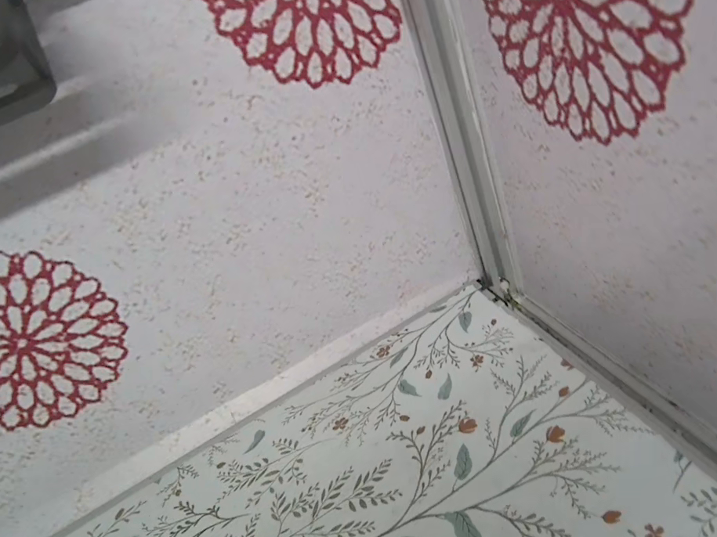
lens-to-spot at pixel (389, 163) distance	560 millimetres
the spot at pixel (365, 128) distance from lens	539 millimetres
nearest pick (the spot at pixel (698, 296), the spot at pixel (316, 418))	The spot at pixel (698, 296)
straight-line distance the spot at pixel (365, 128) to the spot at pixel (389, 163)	44 millimetres
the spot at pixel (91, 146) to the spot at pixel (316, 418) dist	305 millimetres
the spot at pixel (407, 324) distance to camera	588 millimetres
